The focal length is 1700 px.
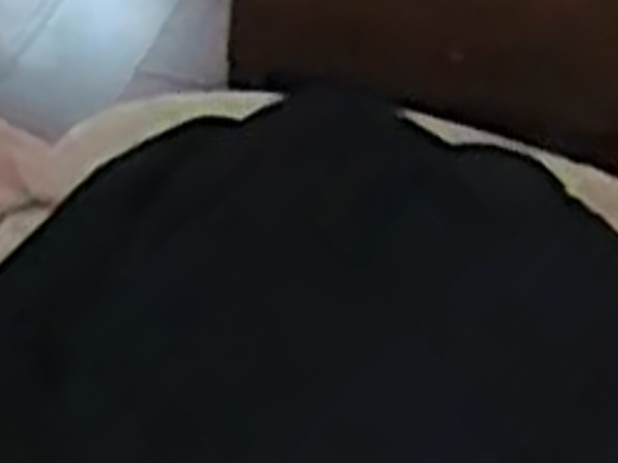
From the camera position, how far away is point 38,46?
2.266 metres

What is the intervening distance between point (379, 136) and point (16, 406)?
342 mm

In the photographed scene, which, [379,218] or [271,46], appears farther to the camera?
[271,46]

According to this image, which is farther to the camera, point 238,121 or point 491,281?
point 238,121

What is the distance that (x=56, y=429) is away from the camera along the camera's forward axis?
101.5cm

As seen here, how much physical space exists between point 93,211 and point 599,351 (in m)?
0.353

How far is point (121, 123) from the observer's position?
4.103 ft

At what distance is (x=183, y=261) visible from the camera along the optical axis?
111.4cm

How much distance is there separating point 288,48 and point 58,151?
0.448 meters

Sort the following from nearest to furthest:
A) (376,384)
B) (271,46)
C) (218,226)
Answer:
(376,384), (218,226), (271,46)

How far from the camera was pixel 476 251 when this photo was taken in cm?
111.0

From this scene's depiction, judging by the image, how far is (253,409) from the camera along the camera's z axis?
1.018 metres

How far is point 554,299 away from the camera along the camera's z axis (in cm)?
105.6

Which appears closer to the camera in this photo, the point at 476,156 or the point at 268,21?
the point at 476,156

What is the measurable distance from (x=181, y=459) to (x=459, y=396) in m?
0.165

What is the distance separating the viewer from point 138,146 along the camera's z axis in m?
1.211

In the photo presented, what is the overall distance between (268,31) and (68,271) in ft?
2.070

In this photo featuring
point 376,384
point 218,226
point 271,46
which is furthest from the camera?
point 271,46

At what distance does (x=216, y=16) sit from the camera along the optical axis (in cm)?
215.0

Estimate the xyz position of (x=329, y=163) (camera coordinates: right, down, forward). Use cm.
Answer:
(1.4, -4.7, 120.4)

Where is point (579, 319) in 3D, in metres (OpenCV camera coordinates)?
(0.160, 0.053, 1.039)

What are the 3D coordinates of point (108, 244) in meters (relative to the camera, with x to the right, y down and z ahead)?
(-0.133, 0.008, 1.128)

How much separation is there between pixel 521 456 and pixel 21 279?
1.148ft
